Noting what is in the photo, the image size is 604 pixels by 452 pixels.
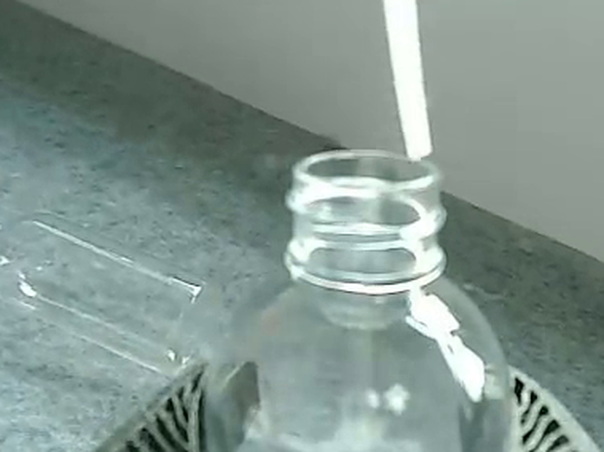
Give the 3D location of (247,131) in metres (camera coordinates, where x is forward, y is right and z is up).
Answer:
(0.518, -0.038, 0.068)

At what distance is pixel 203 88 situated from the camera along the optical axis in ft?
1.869

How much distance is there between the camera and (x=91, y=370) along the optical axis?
296 millimetres

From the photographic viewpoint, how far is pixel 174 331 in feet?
1.061

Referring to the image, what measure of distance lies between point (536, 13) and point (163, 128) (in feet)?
0.828

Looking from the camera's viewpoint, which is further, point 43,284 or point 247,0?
point 247,0

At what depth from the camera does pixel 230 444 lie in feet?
0.335

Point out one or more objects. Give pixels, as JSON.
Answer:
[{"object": "open clear bottle", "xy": [362, 328]}]

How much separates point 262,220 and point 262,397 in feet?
1.041

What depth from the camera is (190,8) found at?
556 mm

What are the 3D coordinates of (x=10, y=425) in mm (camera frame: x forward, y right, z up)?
(267, -104, -72)

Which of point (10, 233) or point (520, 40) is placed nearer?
point (10, 233)

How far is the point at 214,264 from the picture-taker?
1.223 ft

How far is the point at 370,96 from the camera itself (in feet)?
1.642

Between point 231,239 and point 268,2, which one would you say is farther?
point 268,2

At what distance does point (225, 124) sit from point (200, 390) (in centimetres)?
42.3

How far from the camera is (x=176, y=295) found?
1.136ft

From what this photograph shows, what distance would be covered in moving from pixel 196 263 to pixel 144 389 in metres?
0.092
